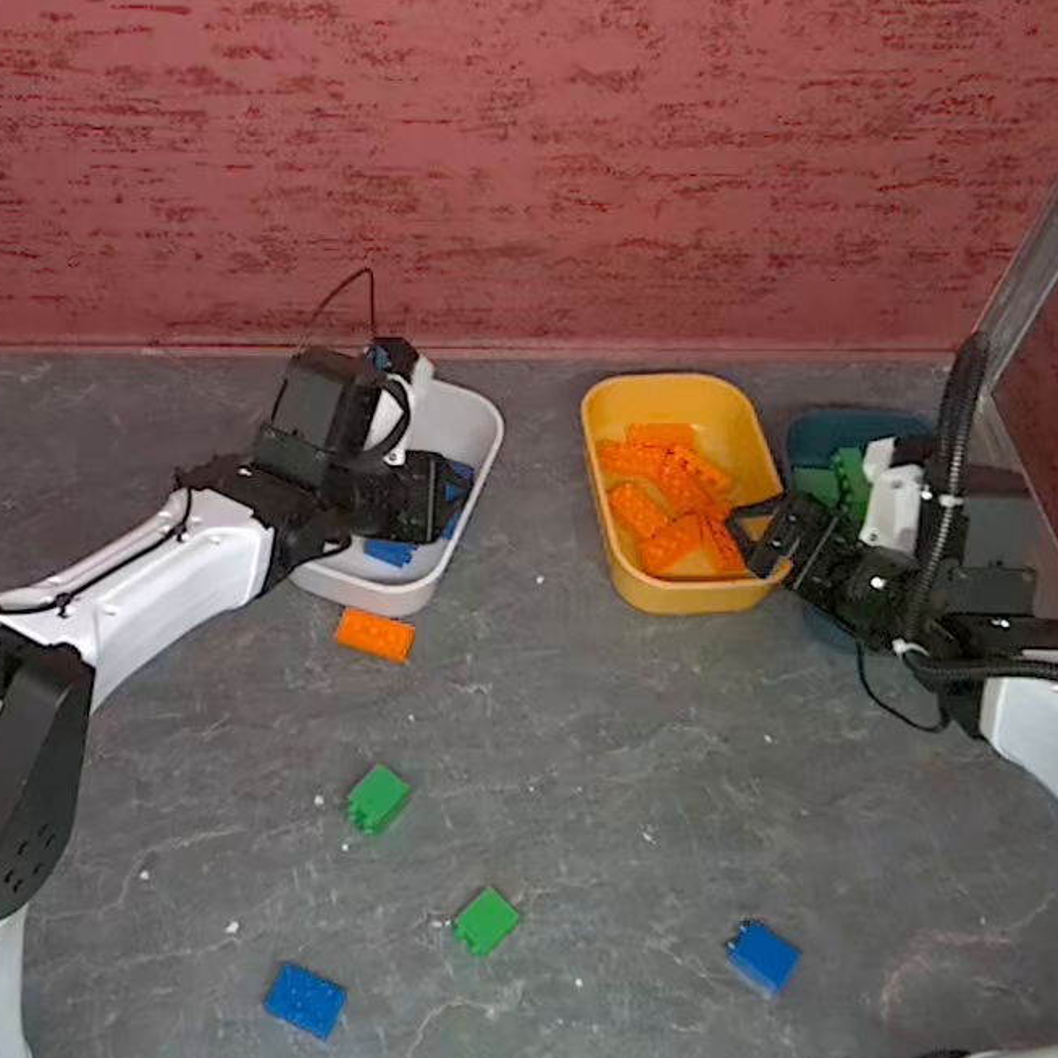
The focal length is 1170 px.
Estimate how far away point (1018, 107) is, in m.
1.05
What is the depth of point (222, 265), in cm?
118.1
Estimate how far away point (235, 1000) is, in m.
0.83
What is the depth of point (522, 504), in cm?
112.0
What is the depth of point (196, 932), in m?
0.86
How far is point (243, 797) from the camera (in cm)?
92.9
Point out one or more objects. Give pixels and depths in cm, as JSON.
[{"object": "orange lego near bin", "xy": [679, 440], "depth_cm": 115.2}, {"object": "green lego large", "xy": [377, 795], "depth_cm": 90.4}, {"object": "blue lego", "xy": [307, 999], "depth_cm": 81.3}, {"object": "orange lego loose", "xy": [675, 469], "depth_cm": 112.0}, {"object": "green lego lowest", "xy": [490, 919], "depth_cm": 85.9}, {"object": "blue lego", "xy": [763, 953], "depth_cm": 85.6}]
